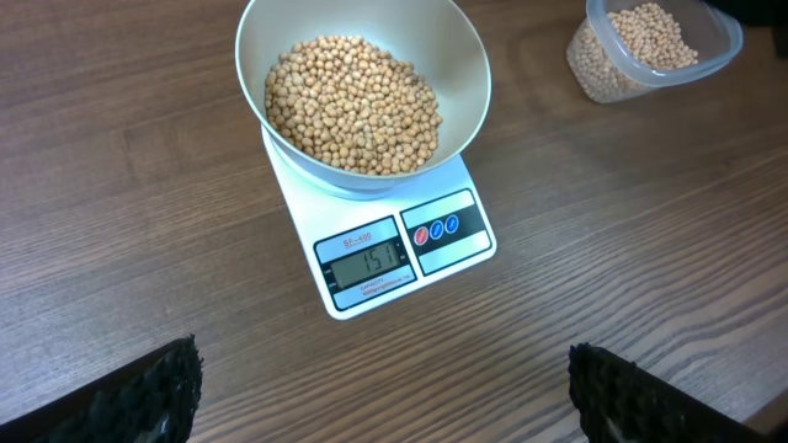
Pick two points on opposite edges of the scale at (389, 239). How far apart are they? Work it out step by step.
True size ~ 15.0 cm
Edges: (296, 227), (462, 162)
Size in the image = sqrt((462 - 296)**2 + (227 - 162)**2) = 178 px
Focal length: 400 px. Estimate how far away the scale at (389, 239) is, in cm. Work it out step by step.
Distance = focal length * true size / size in the image = 400 * 15.0 / 178 = 33.7 cm
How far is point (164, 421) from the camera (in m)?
0.082
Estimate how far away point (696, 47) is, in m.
0.431
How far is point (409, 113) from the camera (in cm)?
31.1
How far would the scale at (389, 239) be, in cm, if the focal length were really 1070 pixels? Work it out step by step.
Distance = focal length * true size / size in the image = 1070 * 15.0 / 178 = 90.2 cm
